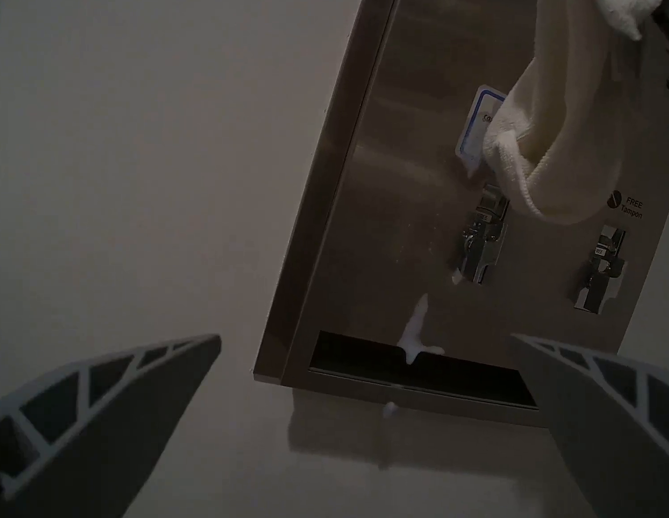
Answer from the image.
What depth would a depth sensor at the camera report for the white foam drip located at [417, 330], in mm? -> About 350 millimetres
What depth would a depth sensor at the camera report for point [607, 497], in mm? -> About 73 millimetres
What depth would a depth sensor at the camera report for the blue-bordered label located at [476, 121], in mm? -> About 313 millimetres
What depth would a depth sensor at the camera report for point [430, 440], in mm? -> About 457 millimetres
